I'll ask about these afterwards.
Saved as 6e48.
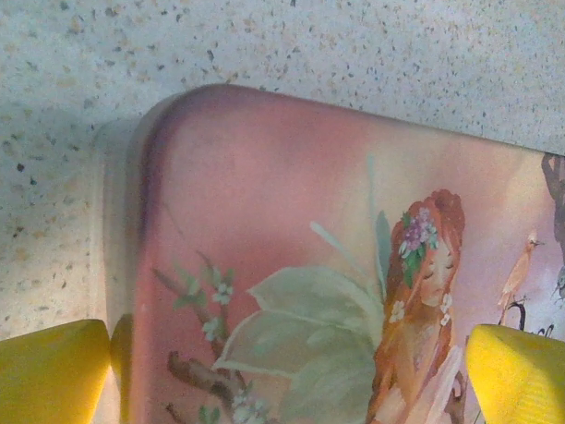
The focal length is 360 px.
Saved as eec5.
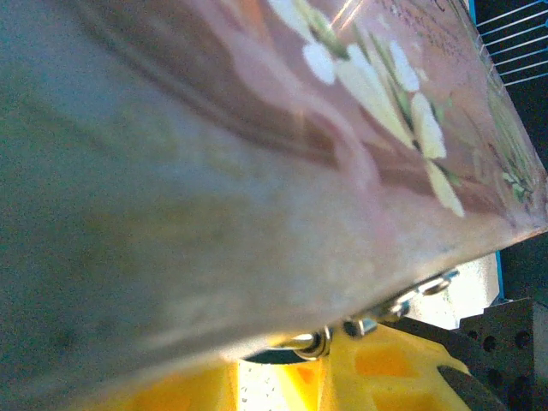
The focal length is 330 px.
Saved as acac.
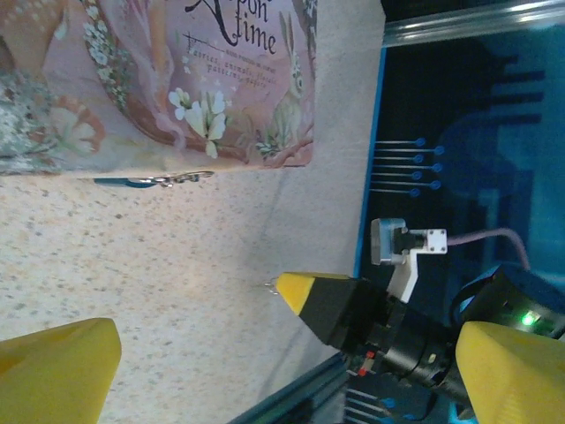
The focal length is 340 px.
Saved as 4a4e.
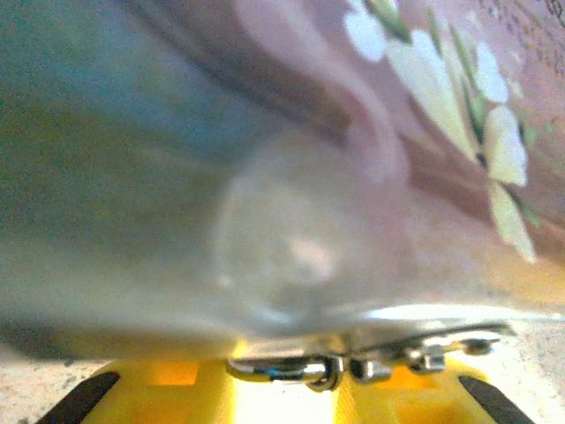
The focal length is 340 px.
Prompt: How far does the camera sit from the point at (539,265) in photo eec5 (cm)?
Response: Its depth is about 54.5 cm.

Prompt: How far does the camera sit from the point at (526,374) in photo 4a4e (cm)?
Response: It's about 21.9 cm away.

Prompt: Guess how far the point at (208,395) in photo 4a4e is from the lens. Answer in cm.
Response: Around 5.6 cm.

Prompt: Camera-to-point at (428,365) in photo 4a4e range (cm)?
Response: 6.4 cm, roughly.

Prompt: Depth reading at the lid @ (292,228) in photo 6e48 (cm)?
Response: It's roughly 7.1 cm from the lens.

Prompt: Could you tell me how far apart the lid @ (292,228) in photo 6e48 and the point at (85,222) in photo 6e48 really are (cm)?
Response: Around 8.8 cm.

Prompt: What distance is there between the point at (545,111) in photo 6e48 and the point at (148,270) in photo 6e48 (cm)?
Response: I get 36.7 cm.

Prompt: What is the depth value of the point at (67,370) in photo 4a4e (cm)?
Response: Its depth is about 8.5 cm.

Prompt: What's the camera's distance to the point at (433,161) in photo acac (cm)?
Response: The camera is 72.5 cm from the point at (433,161) in photo acac.

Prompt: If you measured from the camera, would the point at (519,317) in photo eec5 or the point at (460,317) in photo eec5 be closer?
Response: The point at (519,317) in photo eec5 is closer to the camera.

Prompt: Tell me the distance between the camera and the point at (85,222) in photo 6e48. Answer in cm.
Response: That's 12.4 cm.

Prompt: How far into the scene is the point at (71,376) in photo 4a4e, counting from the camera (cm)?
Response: I'd say 8.6 cm.

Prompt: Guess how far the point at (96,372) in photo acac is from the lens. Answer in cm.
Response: Its depth is about 8.3 cm.

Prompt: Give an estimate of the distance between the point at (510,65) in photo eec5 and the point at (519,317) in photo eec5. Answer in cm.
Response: Straight line: 58.4 cm.

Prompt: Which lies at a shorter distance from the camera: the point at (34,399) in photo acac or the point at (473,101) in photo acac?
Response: Looks like the point at (34,399) in photo acac.

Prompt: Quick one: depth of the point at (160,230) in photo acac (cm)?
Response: About 25.1 cm.

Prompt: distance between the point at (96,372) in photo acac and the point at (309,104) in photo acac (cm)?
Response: My estimate is 21.9 cm.

